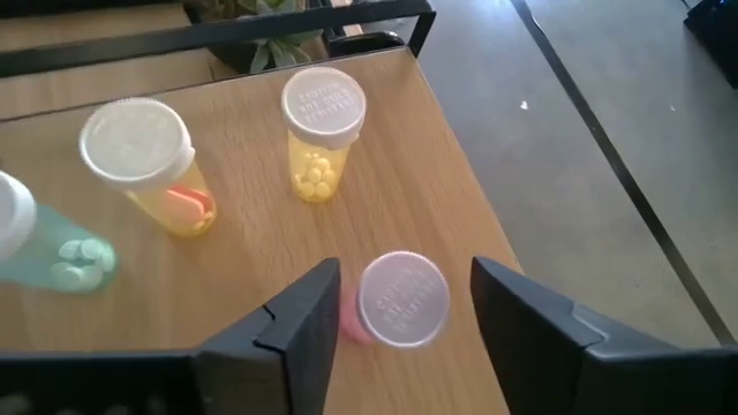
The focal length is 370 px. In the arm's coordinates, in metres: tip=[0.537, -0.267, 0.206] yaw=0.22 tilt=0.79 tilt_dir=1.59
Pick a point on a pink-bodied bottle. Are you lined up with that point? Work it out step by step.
Pink-bodied bottle: pixel (397, 302)
Where the gripper would land if lowered vertically: (412, 271)
Offset right in the image ≈ -0.005 m
Offset up in the image ≈ -0.010 m
Image right, in the arm's axes = (cos(yaw), sin(yaw)) = (cos(0.22), sin(0.22)) = (0.976, 0.218)
Image up, in the arm's axes = (-sin(yaw), cos(yaw)) = (-0.218, 0.976)
Move = offset right × image right + offset up × image up = -0.005 × (0.976, 0.218) + (-0.010) × (-0.218, 0.976) = (-0.003, -0.011) m
Goal = tip + move = (0.537, -0.267) + (-0.003, -0.011) = (0.534, -0.278) m
Distance to move = √((-0.003)² + (-0.011)²) = 0.011 m
Lined up (within 0.02 m)? 0.011 < 0.02, so yes
